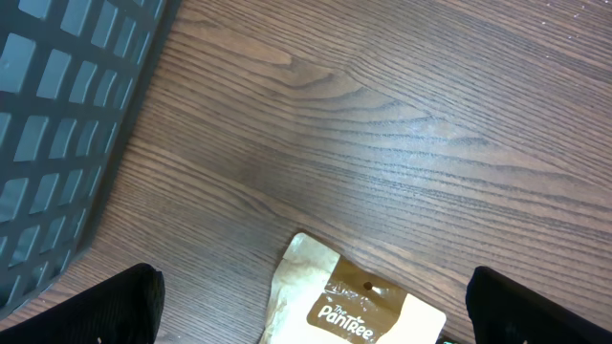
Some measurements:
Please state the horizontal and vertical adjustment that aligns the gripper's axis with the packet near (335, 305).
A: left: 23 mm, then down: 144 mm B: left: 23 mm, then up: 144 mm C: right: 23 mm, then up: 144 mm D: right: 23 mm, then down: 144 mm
D: right: 23 mm, then down: 144 mm
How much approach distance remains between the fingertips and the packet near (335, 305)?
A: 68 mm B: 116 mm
B: 116 mm
